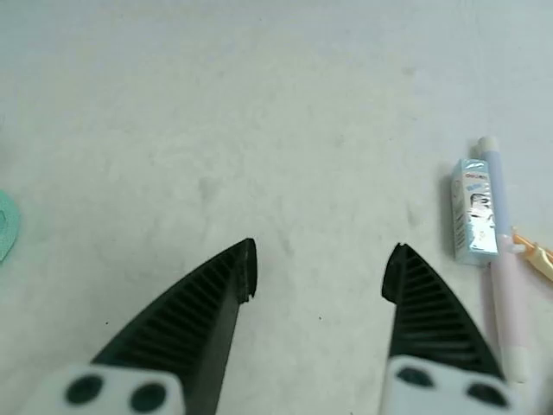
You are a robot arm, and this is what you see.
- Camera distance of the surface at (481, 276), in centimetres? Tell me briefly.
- The surface at (481, 276) sits 21.6 centimetres from the camera.
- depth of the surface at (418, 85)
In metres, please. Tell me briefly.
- The range from the camera to the surface at (418, 85) is 0.305 metres.
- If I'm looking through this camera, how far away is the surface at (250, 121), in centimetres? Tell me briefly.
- Looking through the camera, the surface at (250, 121) is about 28.9 centimetres away.
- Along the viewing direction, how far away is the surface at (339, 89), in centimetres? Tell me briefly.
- Relative to the camera, the surface at (339, 89) sits at a depth of 30.5 centimetres.
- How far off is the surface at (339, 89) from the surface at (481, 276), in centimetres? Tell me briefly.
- The estimated distance from the surface at (339, 89) to the surface at (481, 276) is 17.1 centimetres.
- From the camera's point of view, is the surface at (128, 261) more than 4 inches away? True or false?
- True
